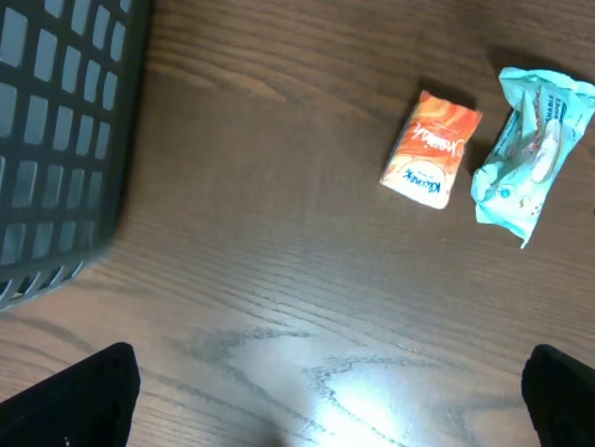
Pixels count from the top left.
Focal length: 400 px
forward distance from the gripper tips along the approach axis to the teal wrapper packet at (555, 103): 208 mm
end effector to the orange packet at (420, 171) axial: 203 mm
offset from gripper axis to the teal wrapper packet at (555, 103): 154 mm right and 26 mm up
the orange packet at (420, 171) lateral offset from jaws: 65 mm right
